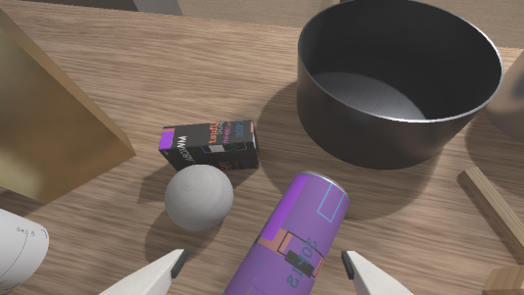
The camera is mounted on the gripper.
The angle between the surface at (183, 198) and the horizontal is 24 deg.
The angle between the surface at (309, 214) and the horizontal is 7 deg.
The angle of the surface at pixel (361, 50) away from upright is 1 deg.
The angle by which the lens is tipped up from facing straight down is 33 deg.
